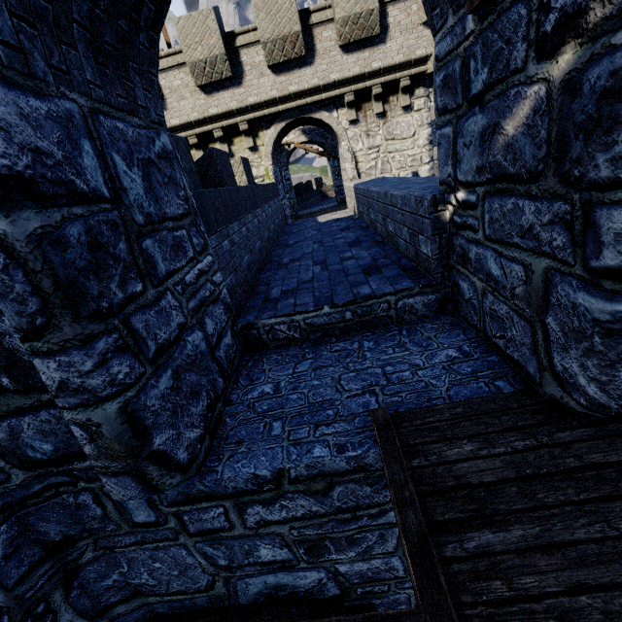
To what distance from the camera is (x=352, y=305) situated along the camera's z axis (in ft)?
13.0

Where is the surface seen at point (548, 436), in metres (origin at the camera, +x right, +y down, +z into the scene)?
(1.63, 0.86, 2.13)

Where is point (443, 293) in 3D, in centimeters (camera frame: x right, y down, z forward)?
(166, -23, 390)

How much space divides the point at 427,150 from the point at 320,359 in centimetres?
1177

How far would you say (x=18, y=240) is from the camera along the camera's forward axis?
1527 mm

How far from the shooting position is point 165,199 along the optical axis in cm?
292

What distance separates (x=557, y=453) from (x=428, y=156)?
12.8m

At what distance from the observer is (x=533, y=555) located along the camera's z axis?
5.15ft

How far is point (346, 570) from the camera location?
2.98 metres

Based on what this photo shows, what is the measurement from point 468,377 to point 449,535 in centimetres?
147

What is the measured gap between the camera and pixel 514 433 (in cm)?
221

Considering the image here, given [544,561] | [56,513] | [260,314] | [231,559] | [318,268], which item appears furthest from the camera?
[318,268]

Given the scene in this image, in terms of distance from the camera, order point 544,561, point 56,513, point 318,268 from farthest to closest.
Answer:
point 318,268 → point 56,513 → point 544,561

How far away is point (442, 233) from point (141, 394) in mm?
3396

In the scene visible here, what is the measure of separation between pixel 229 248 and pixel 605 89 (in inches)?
163

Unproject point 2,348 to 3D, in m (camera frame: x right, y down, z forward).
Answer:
(-2.02, 0.24, 2.03)

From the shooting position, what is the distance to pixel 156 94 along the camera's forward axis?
313 centimetres

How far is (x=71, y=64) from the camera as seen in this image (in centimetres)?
200

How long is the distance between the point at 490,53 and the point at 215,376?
3.48 meters

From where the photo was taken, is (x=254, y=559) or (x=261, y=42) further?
(x=261, y=42)

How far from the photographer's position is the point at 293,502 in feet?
8.56

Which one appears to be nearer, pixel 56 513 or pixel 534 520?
pixel 534 520

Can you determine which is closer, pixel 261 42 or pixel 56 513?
pixel 56 513
